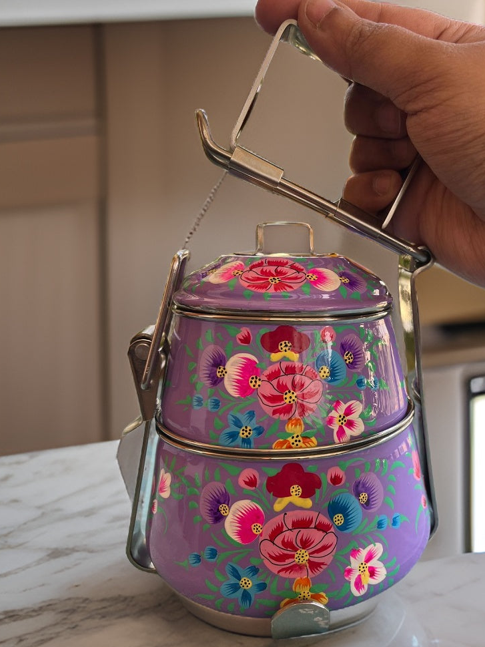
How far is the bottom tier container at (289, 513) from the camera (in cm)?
48.9
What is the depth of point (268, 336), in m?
0.48
